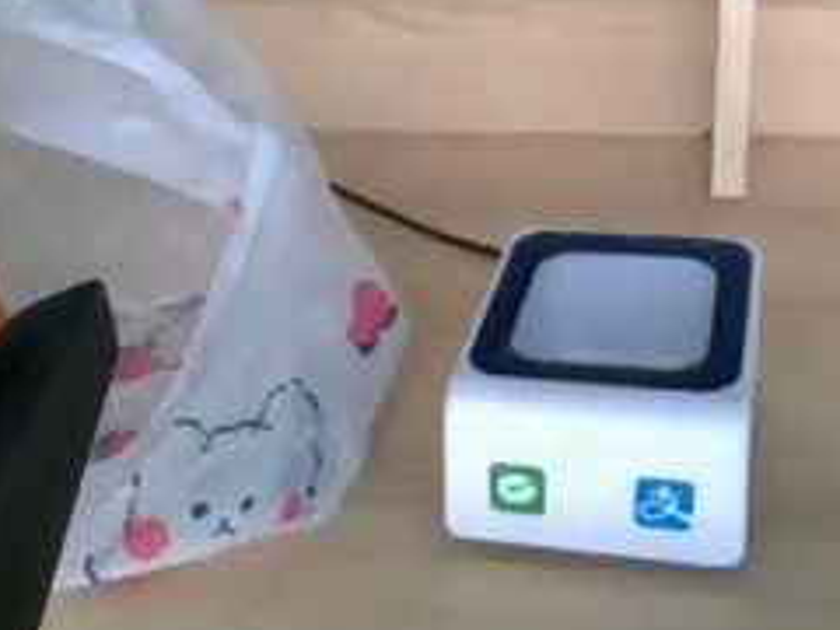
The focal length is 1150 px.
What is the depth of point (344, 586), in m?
0.368
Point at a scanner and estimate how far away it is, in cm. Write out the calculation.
Position in the image: (607, 397)
Endpoints: (447, 388), (755, 405)
Span in pixels = sqrt((755 - 447)^2 + (405 - 388)^2) = 308 px
Physical span ≈ 9.4 cm
Distance from the camera = focal length * physical span / span in pixels = 1150 * 9.4 / 308 = 35.1 cm
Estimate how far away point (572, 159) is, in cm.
70.3
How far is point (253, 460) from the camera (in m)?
0.377
